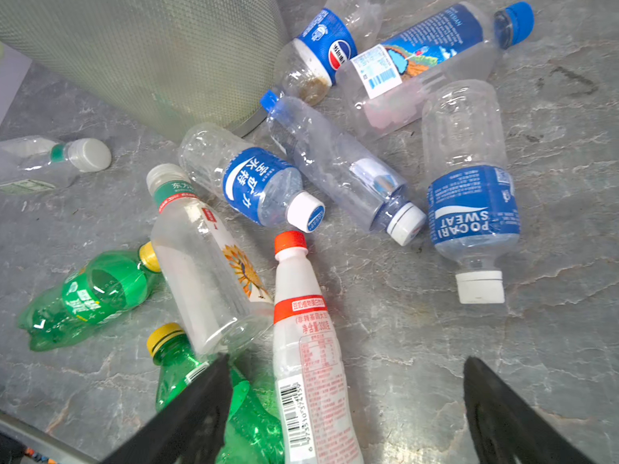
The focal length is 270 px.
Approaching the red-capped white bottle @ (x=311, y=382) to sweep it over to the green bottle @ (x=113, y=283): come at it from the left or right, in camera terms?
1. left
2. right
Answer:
2.
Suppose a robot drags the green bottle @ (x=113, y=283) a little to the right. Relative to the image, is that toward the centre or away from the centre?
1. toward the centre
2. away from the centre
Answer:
1.
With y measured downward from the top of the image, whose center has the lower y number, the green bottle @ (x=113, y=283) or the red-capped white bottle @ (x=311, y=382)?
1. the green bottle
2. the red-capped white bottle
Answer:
1.
